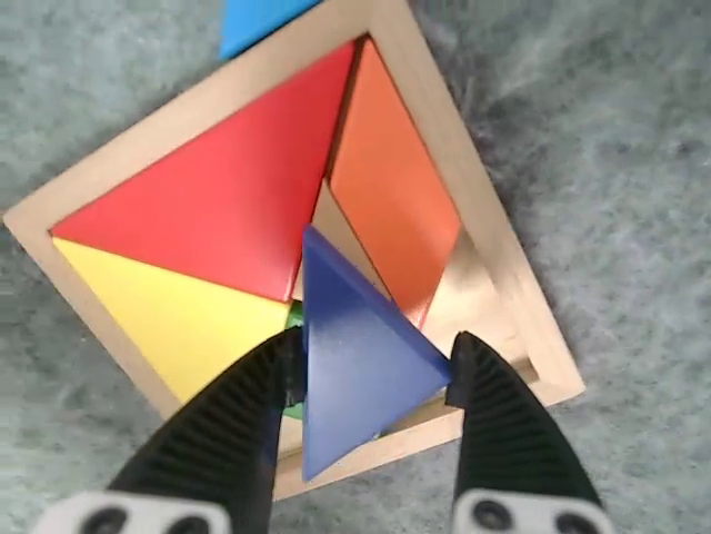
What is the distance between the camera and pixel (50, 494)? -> 20 centimetres
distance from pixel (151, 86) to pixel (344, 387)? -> 9 centimetres
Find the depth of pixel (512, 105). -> 12 centimetres
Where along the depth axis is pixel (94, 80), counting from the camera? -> 13 centimetres
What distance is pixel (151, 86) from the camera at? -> 13 centimetres
